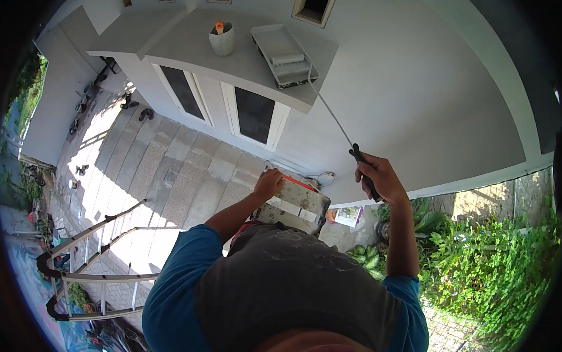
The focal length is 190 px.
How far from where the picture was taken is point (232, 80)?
1.990 feet

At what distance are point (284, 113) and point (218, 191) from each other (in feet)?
5.29

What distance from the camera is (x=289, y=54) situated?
54.4 centimetres

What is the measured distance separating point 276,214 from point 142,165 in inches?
107.98

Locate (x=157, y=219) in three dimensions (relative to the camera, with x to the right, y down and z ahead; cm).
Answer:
(-185.0, 65.3, 229.8)

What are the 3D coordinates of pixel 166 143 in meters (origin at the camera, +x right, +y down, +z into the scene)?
(-1.835, -0.521, 2.566)

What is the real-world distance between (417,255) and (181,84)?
2.07m

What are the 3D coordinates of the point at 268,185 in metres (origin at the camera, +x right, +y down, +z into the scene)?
(-0.045, 0.035, 0.679)

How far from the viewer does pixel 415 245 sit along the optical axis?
0.34m

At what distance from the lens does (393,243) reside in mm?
365

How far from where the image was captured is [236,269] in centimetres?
23.4

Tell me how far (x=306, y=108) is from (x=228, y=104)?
1.23 metres

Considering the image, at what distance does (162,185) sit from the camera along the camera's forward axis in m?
2.46

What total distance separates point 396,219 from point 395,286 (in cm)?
15.2

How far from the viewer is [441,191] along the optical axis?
84.5 cm

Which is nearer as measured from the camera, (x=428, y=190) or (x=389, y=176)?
(x=389, y=176)

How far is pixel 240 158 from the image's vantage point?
103.34 inches

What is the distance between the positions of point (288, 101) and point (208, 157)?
90.21 inches

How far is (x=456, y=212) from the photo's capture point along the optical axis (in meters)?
1.67
